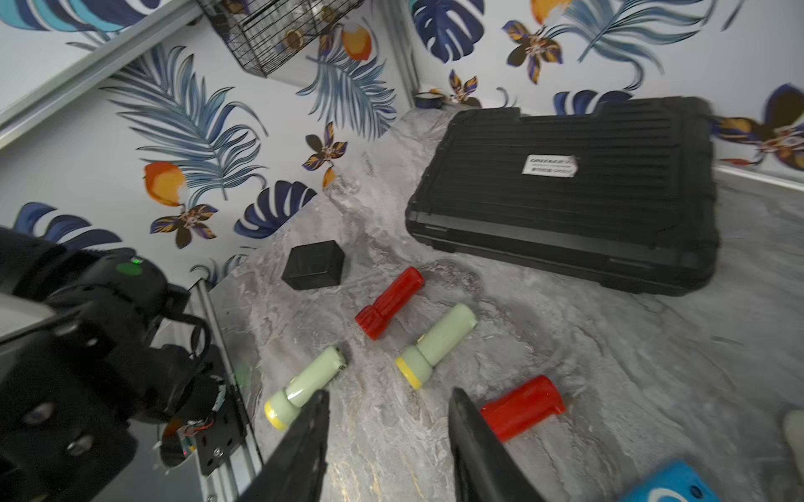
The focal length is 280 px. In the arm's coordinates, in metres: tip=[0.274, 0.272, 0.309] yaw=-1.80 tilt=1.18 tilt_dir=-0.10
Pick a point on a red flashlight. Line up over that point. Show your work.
Red flashlight: at (512, 413)
Spot straight below the gripper: (474, 471)
Gap right in the image ≈ 0.051 m
Gap up in the image ≈ 0.045 m
Image right, in the arm's axes = (cos(yaw), sin(yaw)) = (cos(-1.80), sin(-1.80)) = (-0.227, -0.974)
Image up, in the arm's axes = (-sin(yaw), cos(yaw)) = (0.974, -0.227)
Move = gap right × image right + gap up × image up = 0.051 × (-0.227, -0.974) + 0.045 × (0.974, -0.227) = (0.032, -0.060) m
Target = tip + move = (0.274, 0.272) + (0.032, -0.060) = (0.306, 0.212) m
Length of the move = √(0.032² + (-0.060)²) = 0.068 m
Lined up already (within 0.02 m)? 0.068 ≥ 0.02, so no
